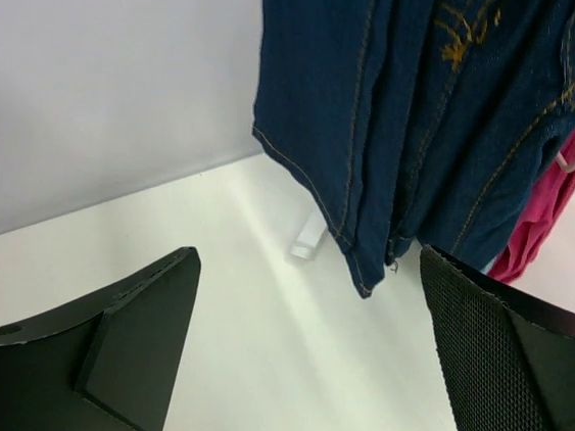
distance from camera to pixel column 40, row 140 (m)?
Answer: About 0.547 m.
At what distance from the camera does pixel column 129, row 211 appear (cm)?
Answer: Looks like 62.6 cm.
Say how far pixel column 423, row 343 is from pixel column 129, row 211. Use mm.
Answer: My estimate is 463 mm.
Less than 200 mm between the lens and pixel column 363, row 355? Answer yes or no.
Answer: no
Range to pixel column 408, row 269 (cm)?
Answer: Around 53.7 cm.
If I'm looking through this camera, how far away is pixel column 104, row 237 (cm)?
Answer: I'd estimate 59.5 cm.
